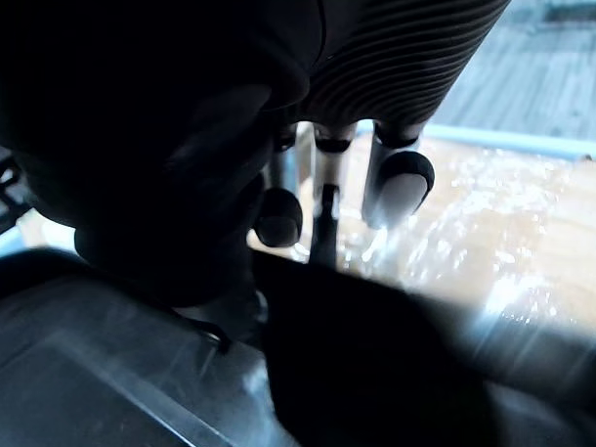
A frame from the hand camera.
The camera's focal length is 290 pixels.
closer one (the point at column 487, row 15, the point at column 500, row 362):
point at column 487, row 15
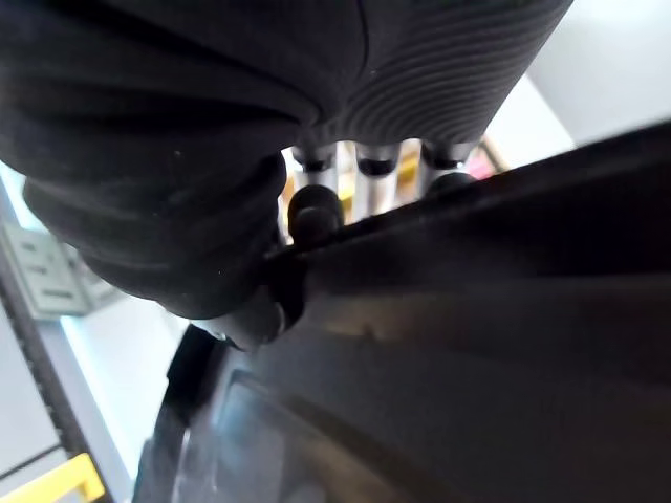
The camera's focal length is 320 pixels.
closer one (the point at column 408, row 237, the point at column 198, row 351):
point at column 408, row 237
